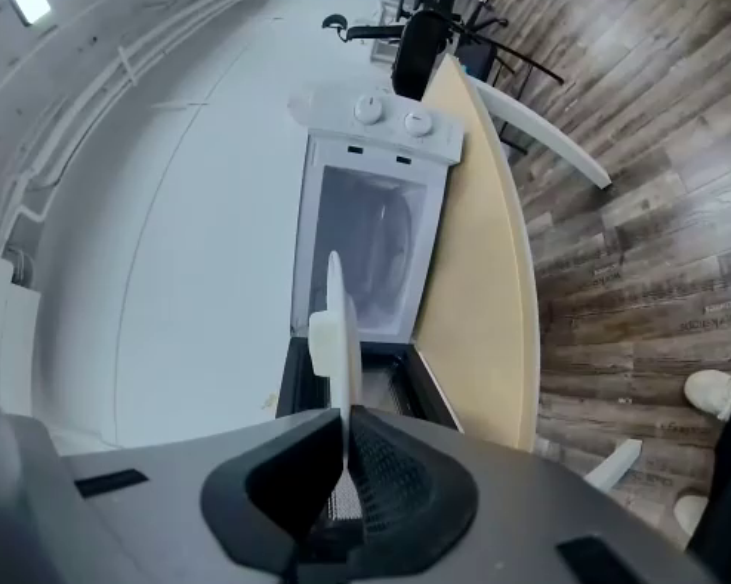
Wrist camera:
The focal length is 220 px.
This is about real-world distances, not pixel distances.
The spot at [246, 303] lies at a distance from the spot at [237, 271] of about 187 millimeters.
The spot at [520, 259] lies at a distance from the spot at [440, 408] of about 219 millimeters.
The spot at [311, 170] lies at a distance from the spot at [546, 388] of about 1109 millimeters.
The spot at [246, 303] has a depth from the camera of 1055 millimeters.
Looking at the spot at [422, 401] and the spot at [520, 259], the one further back is the spot at [422, 401].
Looking through the camera, the spot at [237, 271] is about 1078 millimeters away.
In camera coordinates, the spot at [311, 170] has a depth of 312 millimeters.
The estimated depth of the spot at [546, 388] from the camera is 753 millimeters.
